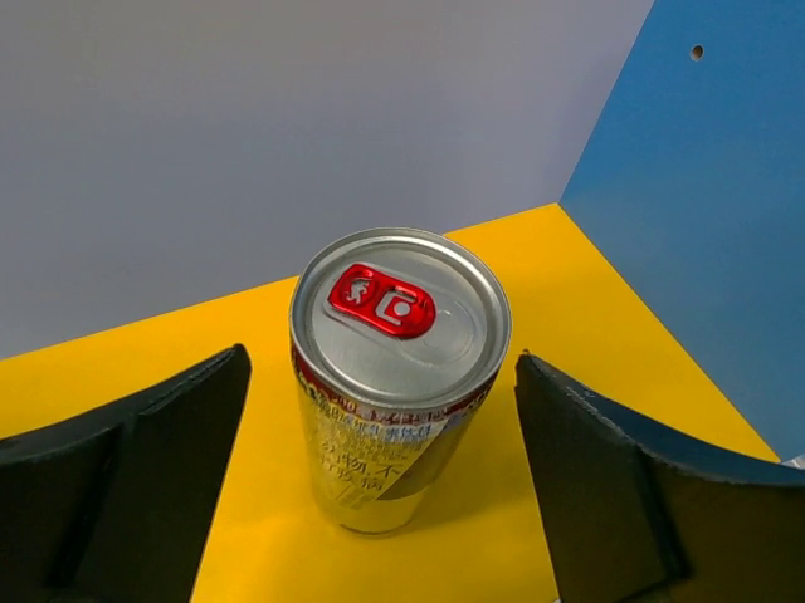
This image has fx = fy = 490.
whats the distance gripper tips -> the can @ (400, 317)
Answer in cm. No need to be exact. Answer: 4
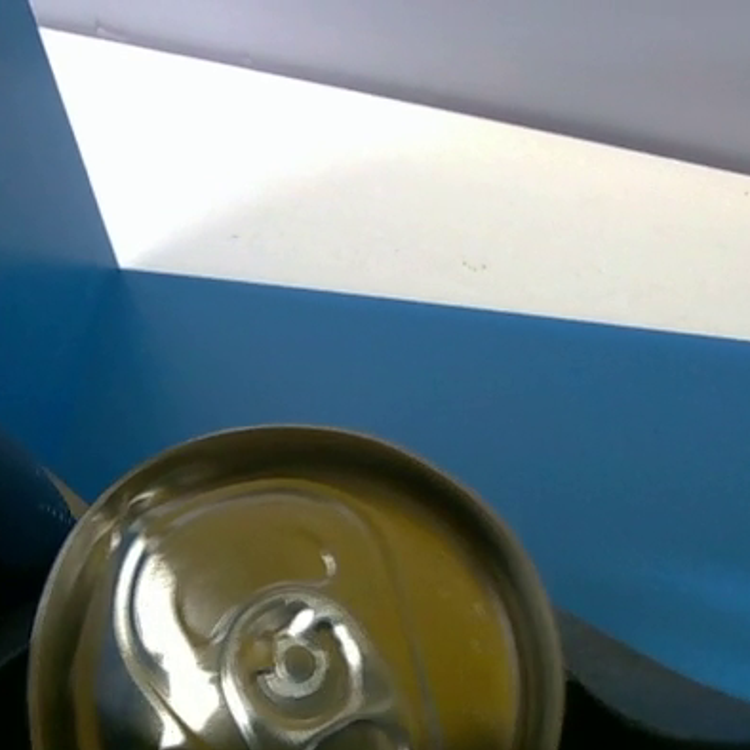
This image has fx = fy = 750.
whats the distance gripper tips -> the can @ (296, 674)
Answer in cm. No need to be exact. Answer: 8
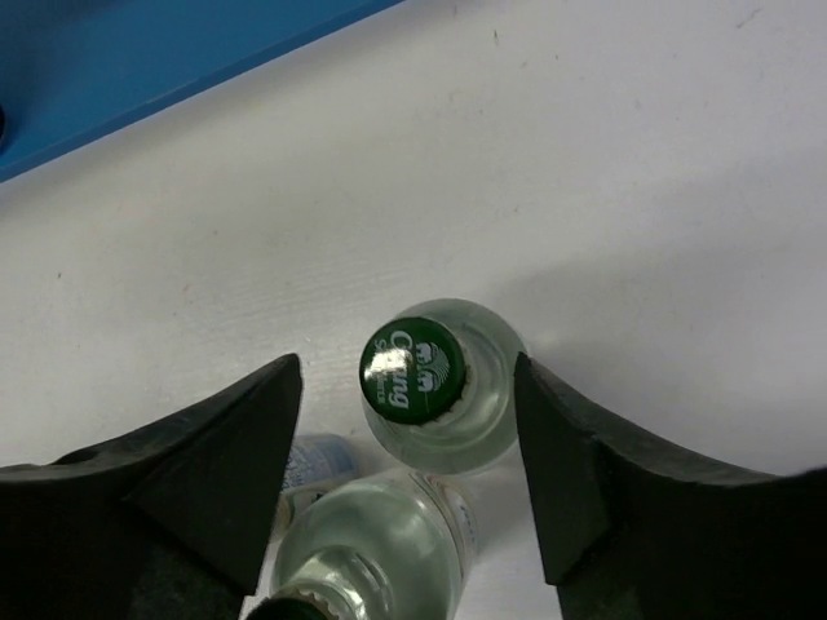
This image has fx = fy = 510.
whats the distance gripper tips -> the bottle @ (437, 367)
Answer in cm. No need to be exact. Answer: 3
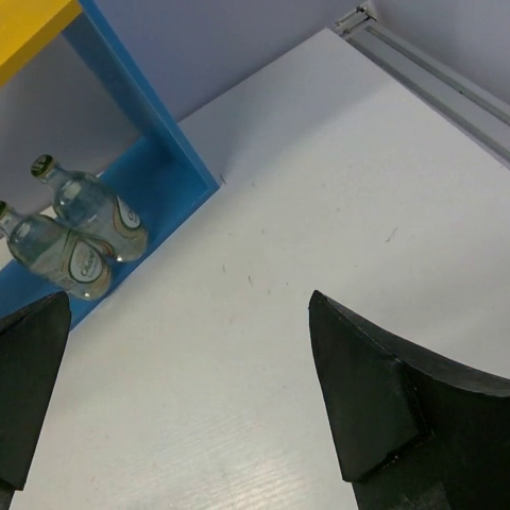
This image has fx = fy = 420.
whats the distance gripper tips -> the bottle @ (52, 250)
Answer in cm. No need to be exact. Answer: 34
